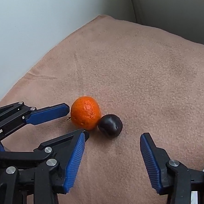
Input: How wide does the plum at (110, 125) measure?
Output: 2.7 cm
